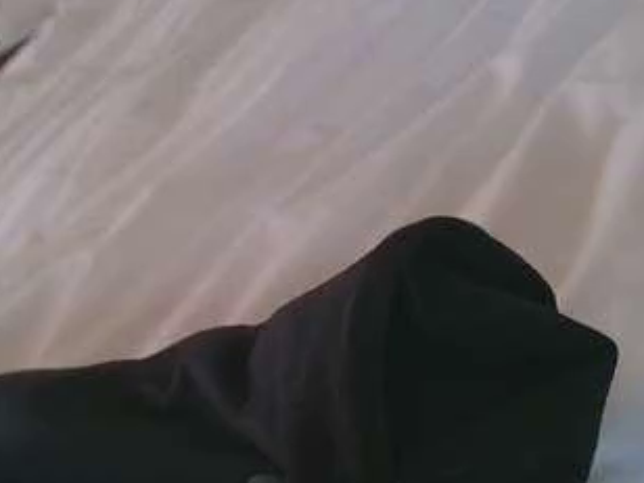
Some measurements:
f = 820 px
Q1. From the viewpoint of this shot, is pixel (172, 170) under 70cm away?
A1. yes

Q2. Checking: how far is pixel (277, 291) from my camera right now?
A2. 36.0cm

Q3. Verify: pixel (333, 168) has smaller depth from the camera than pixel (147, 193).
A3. yes

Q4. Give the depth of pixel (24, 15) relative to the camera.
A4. 379.2cm

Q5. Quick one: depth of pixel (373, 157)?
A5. 41.8cm

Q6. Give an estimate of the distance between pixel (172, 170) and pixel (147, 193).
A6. 2.4cm

